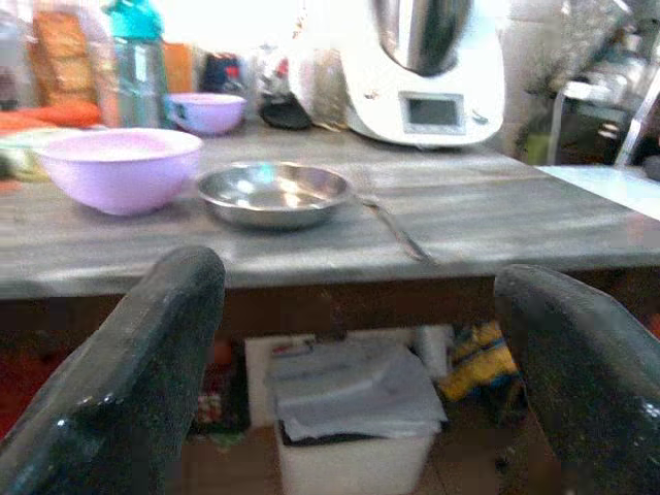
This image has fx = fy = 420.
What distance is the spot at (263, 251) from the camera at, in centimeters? Approx. 35.1cm.
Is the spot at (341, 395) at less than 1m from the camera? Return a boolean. True
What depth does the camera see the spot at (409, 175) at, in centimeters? Approx. 57.7cm.
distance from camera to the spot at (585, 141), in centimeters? Approx. 82.5cm.
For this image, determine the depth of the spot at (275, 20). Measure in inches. Approx. 34.5in.
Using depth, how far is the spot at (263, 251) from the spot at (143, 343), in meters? Approx. 0.290m.
